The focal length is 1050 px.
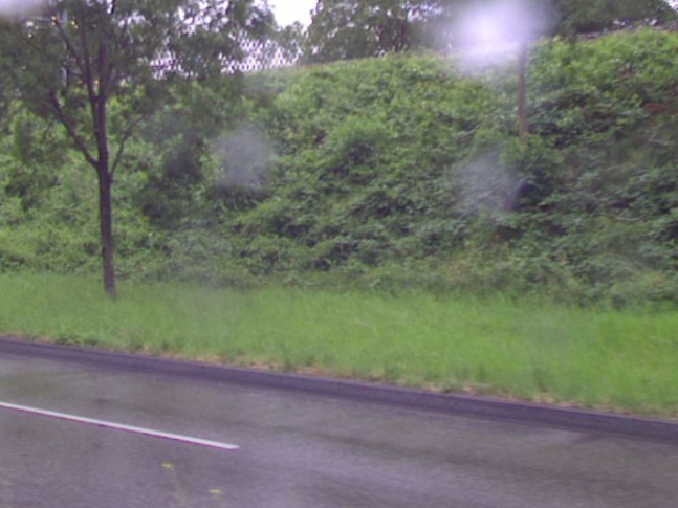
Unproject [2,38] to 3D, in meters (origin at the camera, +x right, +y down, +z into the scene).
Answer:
(-5.94, -3.70, 17.75)

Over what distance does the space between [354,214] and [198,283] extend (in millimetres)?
3893

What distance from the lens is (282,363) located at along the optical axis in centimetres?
1182

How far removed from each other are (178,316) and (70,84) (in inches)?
244

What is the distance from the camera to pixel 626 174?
20.7 metres

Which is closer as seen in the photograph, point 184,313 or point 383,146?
point 184,313

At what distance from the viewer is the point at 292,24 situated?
61.7 feet

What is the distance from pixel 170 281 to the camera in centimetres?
2158

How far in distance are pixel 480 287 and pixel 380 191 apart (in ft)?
17.1

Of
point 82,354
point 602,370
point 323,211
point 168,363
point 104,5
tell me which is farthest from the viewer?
point 323,211

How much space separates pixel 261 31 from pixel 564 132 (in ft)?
25.1

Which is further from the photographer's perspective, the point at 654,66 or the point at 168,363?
the point at 654,66

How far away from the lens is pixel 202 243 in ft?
75.1

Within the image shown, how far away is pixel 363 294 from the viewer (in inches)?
721

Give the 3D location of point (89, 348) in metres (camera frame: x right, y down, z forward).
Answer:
(-3.26, 1.19, 13.38)

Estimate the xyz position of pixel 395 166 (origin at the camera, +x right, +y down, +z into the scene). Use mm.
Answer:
(1213, -1924, 23554)

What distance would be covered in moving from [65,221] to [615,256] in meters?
15.9

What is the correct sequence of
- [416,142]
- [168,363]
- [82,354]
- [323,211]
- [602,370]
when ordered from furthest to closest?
1. [416,142]
2. [323,211]
3. [82,354]
4. [168,363]
5. [602,370]

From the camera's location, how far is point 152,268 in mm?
22299

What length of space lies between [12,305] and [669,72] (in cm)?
1436

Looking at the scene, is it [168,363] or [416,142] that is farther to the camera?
[416,142]

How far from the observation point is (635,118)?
21.2 metres

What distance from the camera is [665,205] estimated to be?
19223 millimetres
